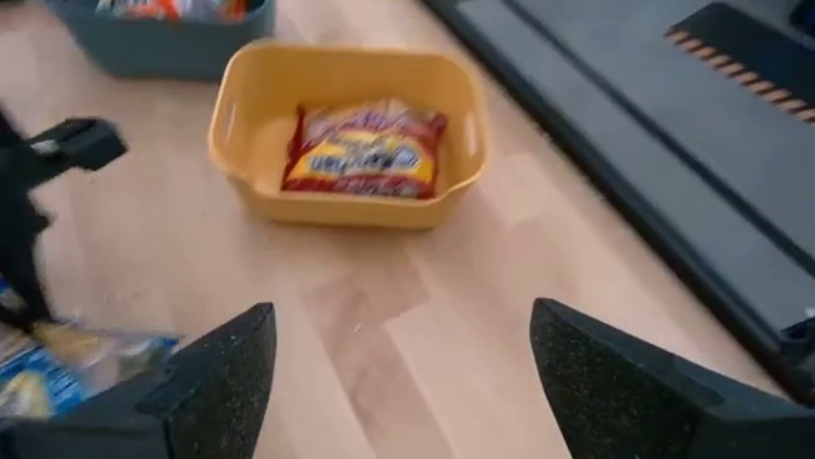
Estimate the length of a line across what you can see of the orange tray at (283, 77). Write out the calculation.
Physical size ≈ 15.6 cm
Opposite edges: (343, 225), (354, 48)
Apparent size = √((354 - 343)² + (225 - 48)²) = 177 px
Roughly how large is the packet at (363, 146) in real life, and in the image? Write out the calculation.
Physical size ≈ 12.6 cm
Opposite edges: (291, 142), (438, 151)
Apparent size = √((438 - 291)² + (151 - 142)²) = 147 px
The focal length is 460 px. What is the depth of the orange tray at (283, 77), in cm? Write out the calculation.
Distance = focal length · physical size / apparent size = 460 · 15.6 / 177 = 40.5 cm
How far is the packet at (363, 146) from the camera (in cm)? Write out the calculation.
Distance = focal length · physical size / apparent size = 460 · 12.6 / 147 = 39.4 cm
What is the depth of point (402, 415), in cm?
31.4
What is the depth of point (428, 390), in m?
0.325
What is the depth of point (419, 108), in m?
0.422
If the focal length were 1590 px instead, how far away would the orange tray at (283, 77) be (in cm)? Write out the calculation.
Distance = focal length · physical size / apparent size = 1590 · 15.6 / 177 = 140.1 cm
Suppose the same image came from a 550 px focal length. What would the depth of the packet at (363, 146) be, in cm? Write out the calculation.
Distance = focal length · physical size / apparent size = 550 · 12.6 / 147 = 47.1 cm
